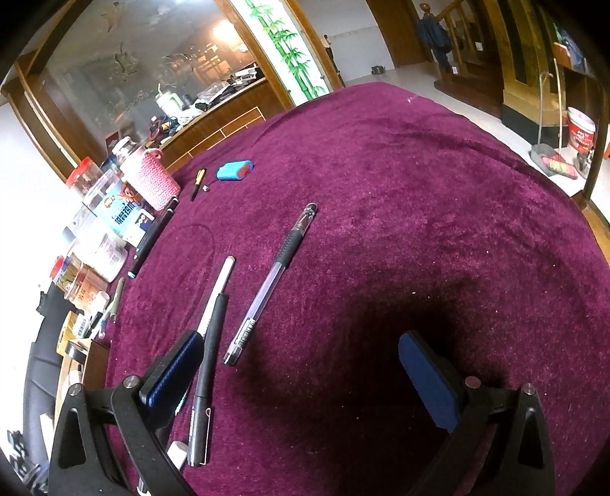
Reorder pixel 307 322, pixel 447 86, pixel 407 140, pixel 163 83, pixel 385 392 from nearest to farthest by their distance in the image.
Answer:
pixel 385 392 → pixel 307 322 → pixel 407 140 → pixel 163 83 → pixel 447 86

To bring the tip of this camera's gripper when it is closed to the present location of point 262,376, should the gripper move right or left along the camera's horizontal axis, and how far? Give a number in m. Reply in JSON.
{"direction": "left", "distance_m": 0.025}

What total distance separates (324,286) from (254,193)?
175 millimetres

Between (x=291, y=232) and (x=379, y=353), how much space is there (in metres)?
0.116

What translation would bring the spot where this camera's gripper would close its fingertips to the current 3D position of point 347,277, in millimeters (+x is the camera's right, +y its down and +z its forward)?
(29, -27, 21)

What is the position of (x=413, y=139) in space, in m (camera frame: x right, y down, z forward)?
(0.122, -0.136, 0.209)

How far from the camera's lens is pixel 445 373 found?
0.216 feet

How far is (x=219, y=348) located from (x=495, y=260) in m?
0.199

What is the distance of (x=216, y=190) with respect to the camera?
1.125ft

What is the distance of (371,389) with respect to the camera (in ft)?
0.338

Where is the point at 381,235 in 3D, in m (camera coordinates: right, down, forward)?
(0.057, -0.019, 0.157)

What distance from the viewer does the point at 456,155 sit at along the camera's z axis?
16.6 centimetres

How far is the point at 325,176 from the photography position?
9.15 inches

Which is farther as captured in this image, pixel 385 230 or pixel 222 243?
pixel 222 243

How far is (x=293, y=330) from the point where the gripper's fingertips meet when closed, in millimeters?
17

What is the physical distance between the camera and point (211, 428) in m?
0.122

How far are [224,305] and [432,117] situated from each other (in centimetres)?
30.9

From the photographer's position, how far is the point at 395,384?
0.099 metres

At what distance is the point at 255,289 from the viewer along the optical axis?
18.0 cm

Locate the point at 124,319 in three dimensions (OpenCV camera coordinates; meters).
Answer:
(-0.250, 0.079, 0.256)

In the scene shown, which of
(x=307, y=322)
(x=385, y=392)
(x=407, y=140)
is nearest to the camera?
(x=385, y=392)

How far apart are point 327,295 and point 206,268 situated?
141mm

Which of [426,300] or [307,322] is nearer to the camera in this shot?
[426,300]

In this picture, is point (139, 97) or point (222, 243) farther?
point (139, 97)

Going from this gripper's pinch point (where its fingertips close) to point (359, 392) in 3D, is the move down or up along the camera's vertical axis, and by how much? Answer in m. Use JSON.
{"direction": "down", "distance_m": 0.030}

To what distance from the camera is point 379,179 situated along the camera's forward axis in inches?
7.63

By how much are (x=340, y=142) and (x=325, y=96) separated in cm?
26.6
